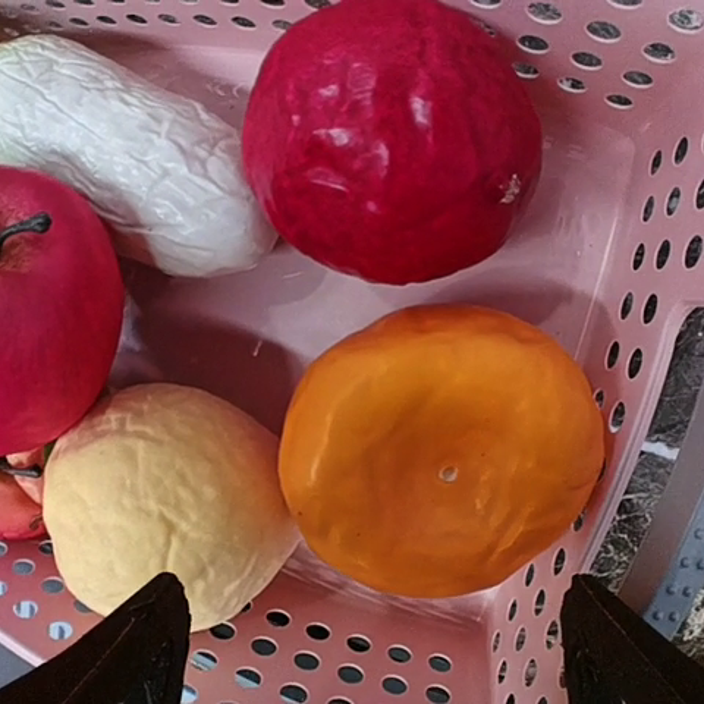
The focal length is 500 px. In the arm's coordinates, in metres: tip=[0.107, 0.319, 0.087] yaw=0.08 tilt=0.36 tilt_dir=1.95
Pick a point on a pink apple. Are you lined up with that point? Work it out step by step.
Pink apple: at (21, 285)
Where the gripper would land: (385, 562)
Gap right in the image ≈ -0.075 m
Gap up in the image ≈ 0.067 m
Image right, in the arm's axes = (cos(yaw), sin(yaw)) = (cos(0.08), sin(0.08)) = (0.997, 0.080)
Image up, in the arm's axes = (-sin(yaw), cos(yaw)) = (-0.080, 0.997)
Move = gap right × image right + gap up × image up = -0.075 × (0.997, 0.080) + 0.067 × (-0.080, 0.997) = (-0.080, 0.061) m
Goal = tip + move = (0.107, 0.319) + (-0.080, 0.061) = (0.027, 0.380) m
Length of the move = √((-0.080)² + 0.061²) = 0.101 m
Lined up (within 0.02 m)? 0.101 ≥ 0.02, so no
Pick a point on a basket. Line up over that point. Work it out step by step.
Basket: at (675, 206)
Where the gripper would land: (385, 562)
Gap right in the image ≈ 0.075 m
Gap up in the image ≈ 0.087 m
Image right, in the arm's axes = (cos(yaw), sin(yaw)) = (cos(0.08), sin(0.08)) = (0.997, 0.080)
Image up, in the arm's axes = (-sin(yaw), cos(yaw)) = (-0.080, 0.997)
Move = gap right × image right + gap up × image up = 0.075 × (0.997, 0.080) + 0.087 × (-0.080, 0.997) = (0.068, 0.093) m
Goal = tip + move = (0.107, 0.319) + (0.068, 0.093) = (0.175, 0.412) m
Length of the move = √(0.068² + 0.093²) = 0.115 m
Lined up already (within 0.02 m)? 0.115 ≥ 0.02, so no
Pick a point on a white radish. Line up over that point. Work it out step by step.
White radish: at (56, 109)
Where the gripper would land: (385, 562)
Gap right in the image ≈ -0.094 m
Gap up in the image ≈ 0.121 m
Image right, in the arm's axes = (cos(yaw), sin(yaw)) = (cos(0.08), sin(0.08)) = (0.997, 0.080)
Image up, in the arm's axes = (-sin(yaw), cos(yaw)) = (-0.080, 0.997)
Move = gap right × image right + gap up × image up = -0.094 × (0.997, 0.080) + 0.121 × (-0.080, 0.997) = (-0.103, 0.113) m
Goal = tip + move = (0.107, 0.319) + (-0.103, 0.113) = (0.004, 0.432) m
Length of the move = √((-0.103)² + 0.113²) = 0.153 m
Lined up already (within 0.02 m)? 0.153 ≥ 0.02, so no
